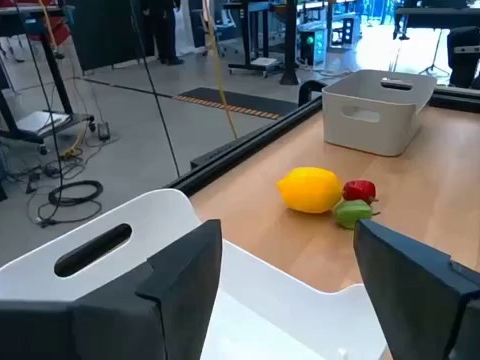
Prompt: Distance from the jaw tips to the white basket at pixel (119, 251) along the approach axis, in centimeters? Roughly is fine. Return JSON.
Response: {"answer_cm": 11}

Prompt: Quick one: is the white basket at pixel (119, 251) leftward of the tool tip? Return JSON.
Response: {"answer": true}

